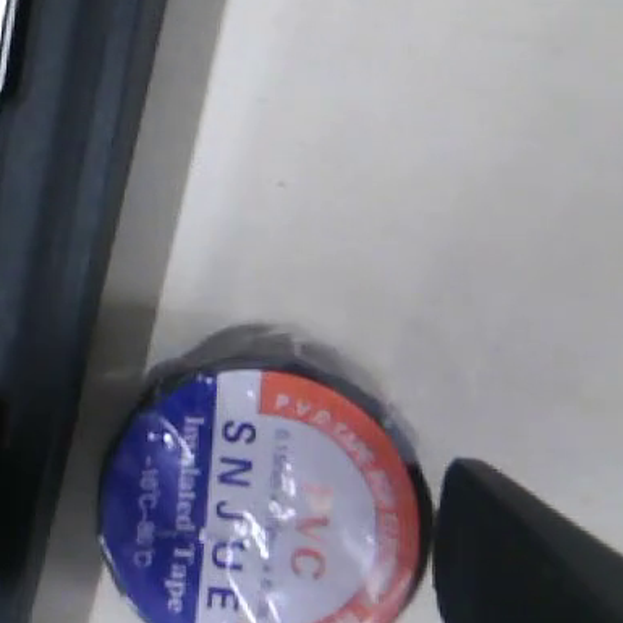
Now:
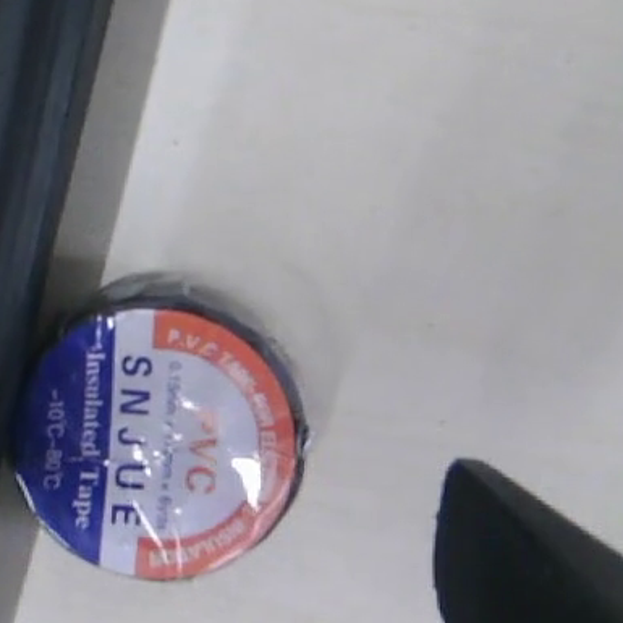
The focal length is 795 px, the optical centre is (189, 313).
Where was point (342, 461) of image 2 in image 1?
hidden
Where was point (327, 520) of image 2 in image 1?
hidden
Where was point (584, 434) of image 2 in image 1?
out of view
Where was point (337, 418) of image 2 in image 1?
hidden
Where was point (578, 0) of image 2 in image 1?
out of view
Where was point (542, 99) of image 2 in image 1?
out of view
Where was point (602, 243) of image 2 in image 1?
out of view
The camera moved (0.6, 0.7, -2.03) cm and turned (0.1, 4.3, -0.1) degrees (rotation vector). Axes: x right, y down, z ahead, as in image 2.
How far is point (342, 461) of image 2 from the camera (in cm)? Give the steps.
Match in image 1: hidden, so can't triangulate
Depth by eye ≈ 15.4 cm
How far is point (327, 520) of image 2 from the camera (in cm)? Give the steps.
Match in image 1: hidden, so can't triangulate
Depth by eye ≈ 15.6 cm
